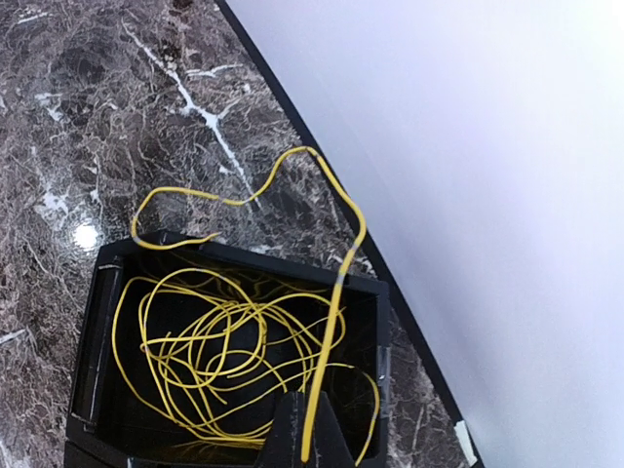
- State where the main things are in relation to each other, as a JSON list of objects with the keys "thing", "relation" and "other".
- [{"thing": "tangled yellow wire", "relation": "in", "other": "black box"}, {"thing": "black box", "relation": "on", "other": "marbled surface"}, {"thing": "marbled surface", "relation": "next to", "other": "large pale area"}]
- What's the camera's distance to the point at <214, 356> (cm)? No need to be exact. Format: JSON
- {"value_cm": 21}
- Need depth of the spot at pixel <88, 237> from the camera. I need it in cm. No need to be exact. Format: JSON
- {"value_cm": 21}
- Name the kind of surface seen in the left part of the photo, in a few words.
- dark, glossy marble-patterned surface
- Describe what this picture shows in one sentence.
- A gripper holds a length of yellow wire above an open black box containing more tangled yellow wire, on a dark marbled surface beside a large pale area.
